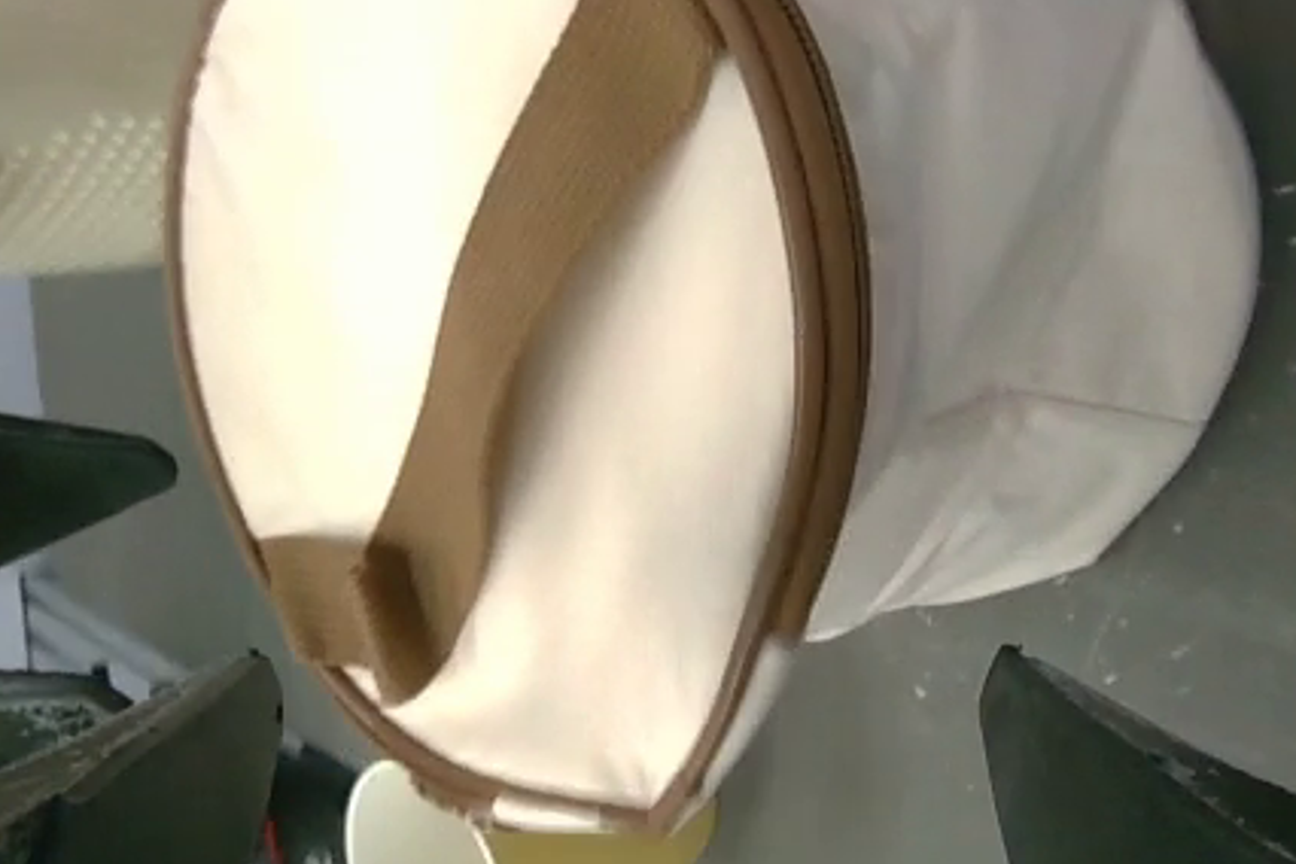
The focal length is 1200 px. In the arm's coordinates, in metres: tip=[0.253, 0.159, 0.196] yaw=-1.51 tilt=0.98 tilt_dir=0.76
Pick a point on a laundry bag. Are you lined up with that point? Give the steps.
Laundry bag: at (710, 260)
Going straight down, the gripper lands at: (729, 644)
Gap right in the image: about -0.003 m
Gap up in the image: about 0.051 m
Image right, in the arm's axes = (cos(yaw), sin(yaw)) = (cos(-1.51), sin(-1.51)) = (0.061, -0.998)
Image up, in the arm's axes = (-sin(yaw), cos(yaw)) = (0.998, 0.061)
Move = gap right * image right + gap up * image up = -0.003 * (0.061, -0.998) + 0.051 * (0.998, 0.061) = (0.051, 0.006) m
New position = tip + move = (0.253, 0.159) + (0.051, 0.006) = (0.304, 0.165) m
Length of the move = sqrt(0.051^2 + 0.006^2) = 0.051 m
Lined up (within 0.02 m)? 0.051 >= 0.02, so no
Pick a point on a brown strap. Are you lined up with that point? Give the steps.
Brown strap: at (378, 603)
Going straight down, the gripper lands at: (729, 644)
Gap right in the image: about -0.082 m
Gap up in the image: about -0.009 m (measured parallel to the ground, though from here the point appears above the landing spot)
Image right, in the arm's axes = (cos(yaw), sin(yaw)) = (cos(-1.51), sin(-1.51)) = (0.061, -0.998)
Image up, in the arm's axes = (-sin(yaw), cos(yaw)) = (0.998, 0.061)
Move = gap right * image right + gap up * image up = -0.082 * (0.061, -0.998) + (-0.009) * (0.998, 0.061) = (-0.014, 0.081) m
New position = tip + move = (0.253, 0.159) + (-0.014, 0.081) = (0.239, 0.240) m
Length of the move = sqrt((-0.014)^2 + 0.081^2) = 0.082 m
Lined up (within 0.02 m)? 0.082 >= 0.02, so no
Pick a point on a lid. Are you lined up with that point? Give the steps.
Lid: at (515, 247)
Going straight down, the gripper lands at: (729, 644)
Gap right in the image: about -0.038 m
Gap up in the image: about 0.053 m
Image right, in the arm's axes = (cos(yaw), sin(yaw)) = (cos(-1.51), sin(-1.51)) = (0.061, -0.998)
Image up, in the arm's axes = (-sin(yaw), cos(yaw)) = (0.998, 0.061)
Move = gap right * image right + gap up * image up = -0.038 * (0.061, -0.998) + 0.053 * (0.998, 0.061) = (0.051, 0.041) m
New position = tip + move = (0.253, 0.159) + (0.051, 0.041) = (0.304, 0.200) m
Length of the move = sqrt(0.051^2 + 0.041^2) = 0.065 m
Lined up (within 0.02 m)? 0.065 >= 0.02, so no
